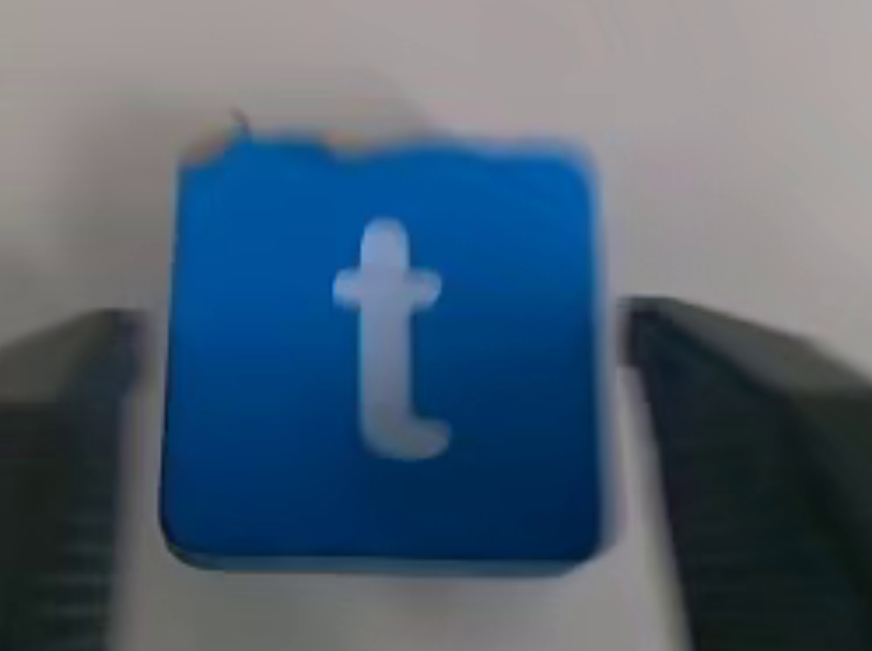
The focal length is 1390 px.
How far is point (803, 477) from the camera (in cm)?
7.5
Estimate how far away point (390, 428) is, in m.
0.101
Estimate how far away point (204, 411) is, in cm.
10.2
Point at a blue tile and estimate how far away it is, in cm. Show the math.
Position in the image: (386, 313)
Opposite edges: (168, 350), (595, 358)
Span in the image = sqrt((595 - 168)^2 + (358 - 350)^2) = 427 px
Real span ≈ 3.2 cm
Distance from the camera = focal length * real span / span in the image = 1390 * 3.2 / 427 = 10.4 cm
